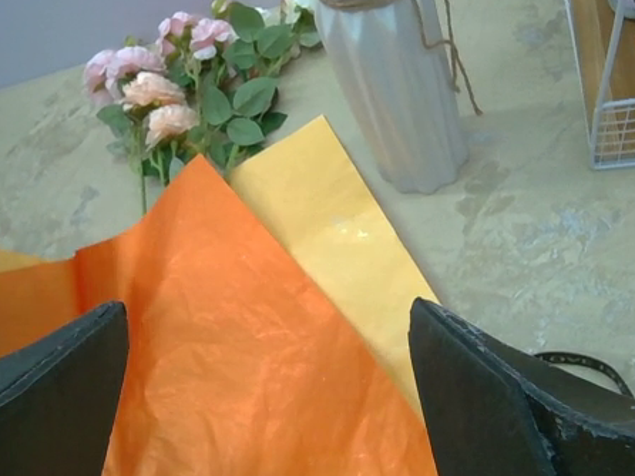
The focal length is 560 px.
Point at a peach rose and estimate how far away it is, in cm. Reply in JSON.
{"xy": [172, 120], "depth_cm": 61.5}
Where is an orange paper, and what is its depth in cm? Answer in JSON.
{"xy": [265, 435], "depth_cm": 45.9}
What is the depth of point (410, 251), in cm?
49.0
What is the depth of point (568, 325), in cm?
41.1
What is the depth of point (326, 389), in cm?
44.4
